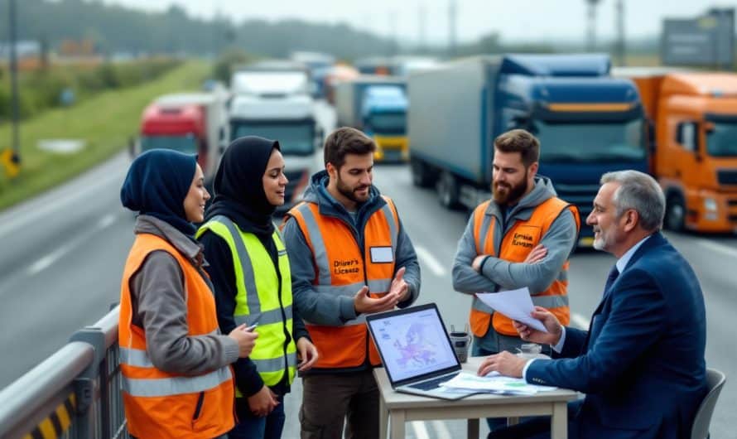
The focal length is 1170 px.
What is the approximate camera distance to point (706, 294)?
17.2 metres

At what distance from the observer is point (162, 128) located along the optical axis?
1368 inches

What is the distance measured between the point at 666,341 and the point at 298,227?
201 cm

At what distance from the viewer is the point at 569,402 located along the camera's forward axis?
5609 mm

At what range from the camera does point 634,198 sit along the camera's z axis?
16.5 feet

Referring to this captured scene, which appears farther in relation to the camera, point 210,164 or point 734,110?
point 210,164

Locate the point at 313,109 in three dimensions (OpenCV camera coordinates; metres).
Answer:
(-1.38, -2.75, 29.38)

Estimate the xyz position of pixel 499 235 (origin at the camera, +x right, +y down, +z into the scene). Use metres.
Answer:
(0.75, 0.09, 6.70)

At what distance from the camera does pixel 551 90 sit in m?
21.2

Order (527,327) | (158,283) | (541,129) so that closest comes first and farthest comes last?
(158,283) < (527,327) < (541,129)

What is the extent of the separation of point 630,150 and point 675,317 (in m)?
17.1

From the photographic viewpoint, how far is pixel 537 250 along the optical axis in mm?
6457

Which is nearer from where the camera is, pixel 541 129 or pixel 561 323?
pixel 561 323

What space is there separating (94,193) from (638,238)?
36.0 meters

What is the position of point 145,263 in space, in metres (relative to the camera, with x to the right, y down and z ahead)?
(-0.87, 0.17, 4.56)

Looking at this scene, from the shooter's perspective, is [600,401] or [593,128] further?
[593,128]

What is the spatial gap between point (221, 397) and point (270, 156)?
1.12 meters

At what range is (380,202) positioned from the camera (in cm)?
617

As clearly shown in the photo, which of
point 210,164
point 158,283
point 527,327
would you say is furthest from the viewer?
point 210,164

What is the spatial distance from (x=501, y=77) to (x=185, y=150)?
48.1 ft

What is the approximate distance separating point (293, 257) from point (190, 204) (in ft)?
4.28

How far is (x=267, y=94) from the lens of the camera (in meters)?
44.3

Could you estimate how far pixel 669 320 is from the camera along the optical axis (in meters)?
4.91
